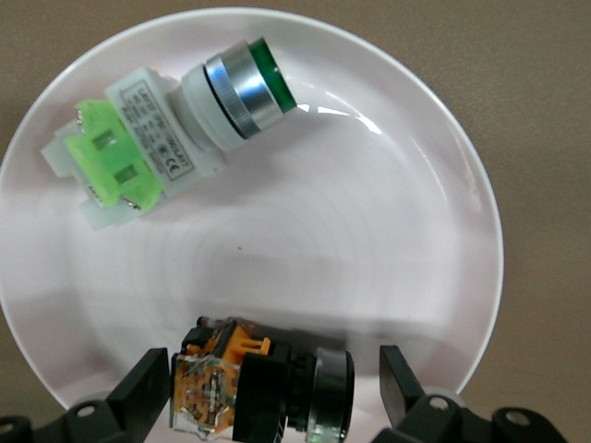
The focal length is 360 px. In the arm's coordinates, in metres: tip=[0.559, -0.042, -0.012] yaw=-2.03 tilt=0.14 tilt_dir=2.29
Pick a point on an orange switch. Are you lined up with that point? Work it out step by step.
Orange switch: at (263, 384)
Spot straight below the gripper: (273, 352)
Gap right in the picture: about -0.001 m
Gap up in the picture: about 0.009 m, ignoring height (the point only appears below the landing spot because of the viewpoint)
Picture right, in the arm's axes = (cos(yaw), sin(yaw)) = (cos(-2.03), sin(-2.03)) = (-0.443, -0.896)
Picture up, in the arm's axes = (-sin(yaw), cos(yaw)) = (0.896, -0.443)
Move = gap right * picture right + gap up * picture up = -0.001 * (-0.443, -0.896) + 0.009 * (0.896, -0.443) = (0.009, -0.003) m
Target = tip + move = (0.559, -0.042) + (0.009, -0.003) = (0.568, -0.045) m
Length of the move = sqrt(0.009^2 + (-0.003)^2) = 0.009 m
Lined up (within 0.02 m)? 0.009 < 0.02, so yes
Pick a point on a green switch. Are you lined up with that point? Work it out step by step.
Green switch: at (171, 129)
Spot straight below the gripper: (273, 352)
Gap right in the picture: about -0.025 m
Gap up in the picture: about 0.099 m
Picture right, in the arm's axes = (cos(yaw), sin(yaw)) = (cos(-2.03), sin(-2.03)) = (-0.443, -0.896)
Picture up, in the arm's axes = (-sin(yaw), cos(yaw)) = (0.896, -0.443)
Move = gap right * picture right + gap up * picture up = -0.025 * (-0.443, -0.896) + 0.099 * (0.896, -0.443) = (0.100, -0.021) m
Target = tip + move = (0.559, -0.042) + (0.100, -0.021) = (0.659, -0.063) m
Length of the move = sqrt(0.100^2 + (-0.021)^2) = 0.102 m
Lined up (within 0.02 m)? 0.102 >= 0.02, so no
